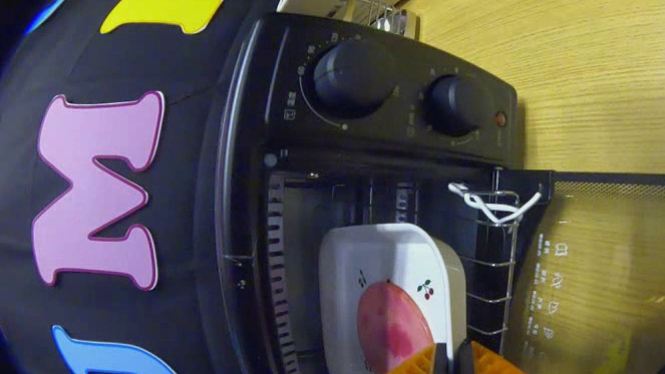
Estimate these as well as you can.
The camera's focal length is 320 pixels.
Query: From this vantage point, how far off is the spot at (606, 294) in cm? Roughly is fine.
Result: 12 centimetres
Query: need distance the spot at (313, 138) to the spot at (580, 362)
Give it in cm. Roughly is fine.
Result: 20 centimetres
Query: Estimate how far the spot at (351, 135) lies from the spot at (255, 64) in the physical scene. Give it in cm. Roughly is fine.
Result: 5 centimetres
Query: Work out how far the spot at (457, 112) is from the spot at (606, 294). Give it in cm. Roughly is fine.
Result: 14 centimetres
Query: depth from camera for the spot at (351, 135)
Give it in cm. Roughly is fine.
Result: 13 centimetres
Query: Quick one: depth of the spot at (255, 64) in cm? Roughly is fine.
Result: 11 centimetres
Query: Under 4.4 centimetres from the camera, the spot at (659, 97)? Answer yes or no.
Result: no
